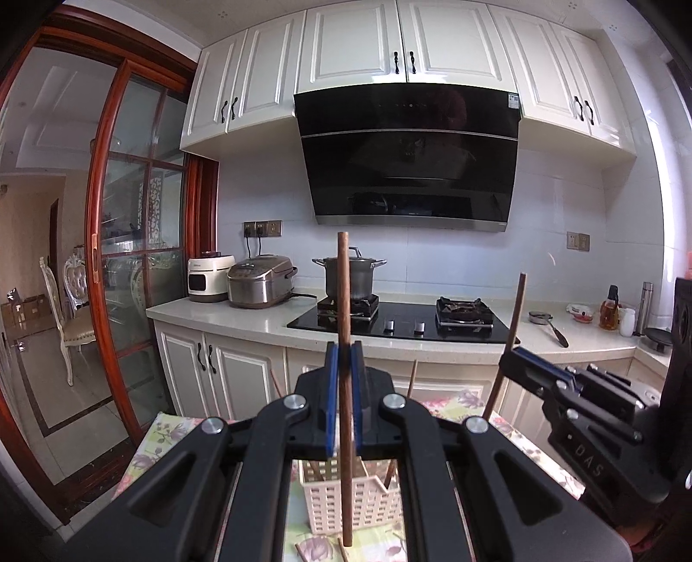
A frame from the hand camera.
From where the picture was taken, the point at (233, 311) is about 108.4 cm away.
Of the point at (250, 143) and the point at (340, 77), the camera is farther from the point at (250, 143).
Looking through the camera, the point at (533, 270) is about 112.1 cm away.
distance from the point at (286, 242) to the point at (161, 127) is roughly 107.4 cm
